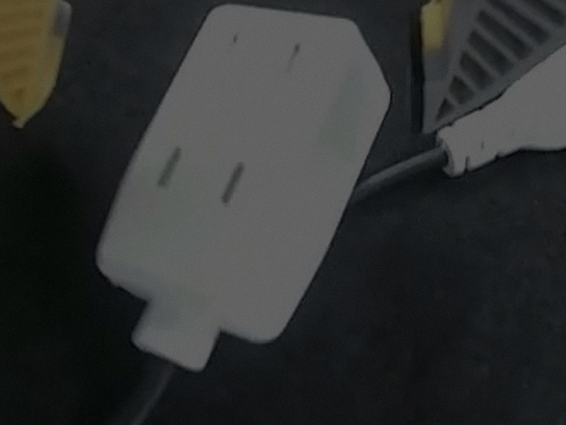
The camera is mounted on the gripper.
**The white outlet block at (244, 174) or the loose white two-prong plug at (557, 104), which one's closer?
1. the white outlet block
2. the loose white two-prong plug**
1

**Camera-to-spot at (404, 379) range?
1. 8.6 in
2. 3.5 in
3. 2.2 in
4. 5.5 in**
4

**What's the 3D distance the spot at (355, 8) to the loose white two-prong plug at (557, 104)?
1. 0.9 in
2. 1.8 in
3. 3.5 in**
2

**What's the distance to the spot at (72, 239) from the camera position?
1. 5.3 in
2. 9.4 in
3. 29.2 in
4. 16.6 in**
1

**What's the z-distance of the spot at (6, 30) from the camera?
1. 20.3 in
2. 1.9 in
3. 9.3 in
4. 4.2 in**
4

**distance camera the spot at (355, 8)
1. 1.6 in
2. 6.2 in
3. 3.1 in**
2

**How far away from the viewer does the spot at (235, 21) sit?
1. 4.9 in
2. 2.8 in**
1

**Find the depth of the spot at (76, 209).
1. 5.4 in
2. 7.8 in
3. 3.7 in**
1

